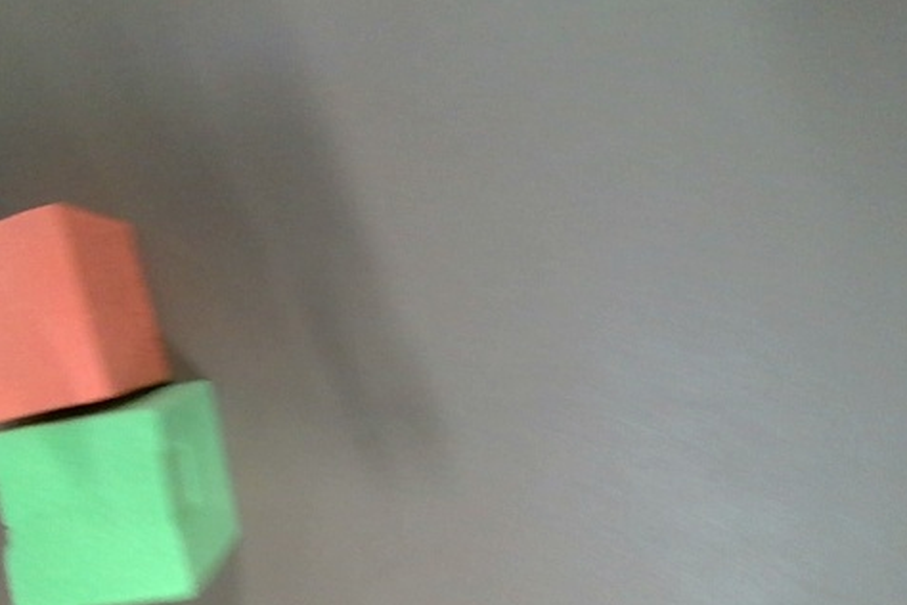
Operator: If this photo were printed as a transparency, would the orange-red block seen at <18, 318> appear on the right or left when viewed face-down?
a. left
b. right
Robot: b
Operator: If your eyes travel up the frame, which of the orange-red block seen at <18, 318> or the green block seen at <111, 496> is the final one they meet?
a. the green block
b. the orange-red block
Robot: b
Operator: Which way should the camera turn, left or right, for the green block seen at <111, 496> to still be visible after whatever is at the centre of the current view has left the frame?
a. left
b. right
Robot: a
